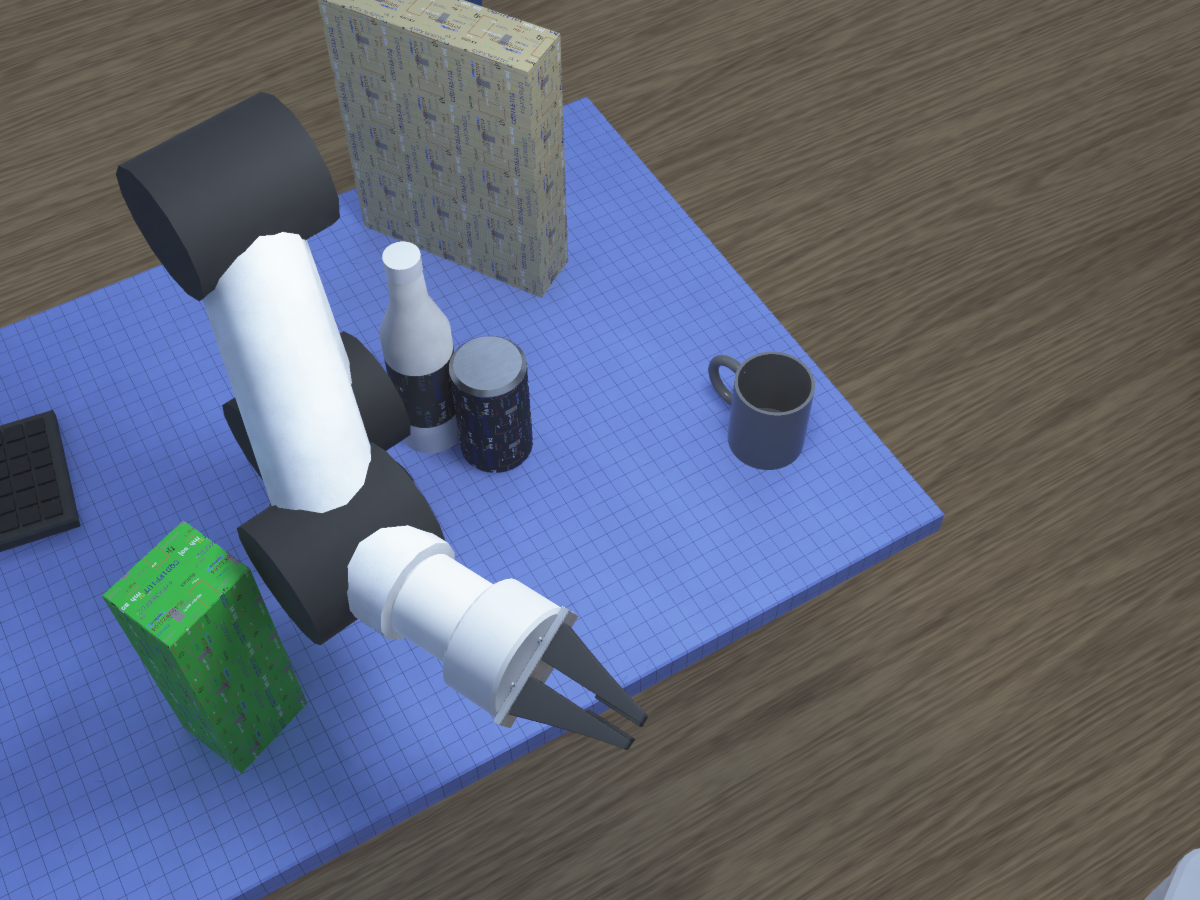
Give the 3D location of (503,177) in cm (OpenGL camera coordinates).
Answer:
(-8.8, 24.7, -125.4)

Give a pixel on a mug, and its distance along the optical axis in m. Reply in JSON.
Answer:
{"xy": [769, 393], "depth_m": 1.266}

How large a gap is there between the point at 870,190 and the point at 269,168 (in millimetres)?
1924

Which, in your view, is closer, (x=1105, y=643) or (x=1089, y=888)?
(x=1089, y=888)

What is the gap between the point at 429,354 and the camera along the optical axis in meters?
1.150

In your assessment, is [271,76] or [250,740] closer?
[250,740]

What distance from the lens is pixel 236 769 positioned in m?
1.087

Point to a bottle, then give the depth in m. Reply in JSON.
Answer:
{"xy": [418, 351], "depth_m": 1.145}

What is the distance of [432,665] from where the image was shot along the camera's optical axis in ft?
3.742

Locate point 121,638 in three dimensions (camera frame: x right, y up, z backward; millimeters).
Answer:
(-400, -158, -1156)

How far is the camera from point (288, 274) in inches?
35.76

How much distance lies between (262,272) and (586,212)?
58.9 centimetres

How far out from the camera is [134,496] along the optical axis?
123.7 centimetres

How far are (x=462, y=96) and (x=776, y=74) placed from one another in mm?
1762

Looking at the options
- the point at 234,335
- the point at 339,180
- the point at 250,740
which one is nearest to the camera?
the point at 234,335

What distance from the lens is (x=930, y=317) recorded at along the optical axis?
8.064 ft

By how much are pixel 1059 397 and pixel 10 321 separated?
1841 mm

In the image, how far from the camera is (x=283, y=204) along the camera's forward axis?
0.896m

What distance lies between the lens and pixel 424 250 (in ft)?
4.605
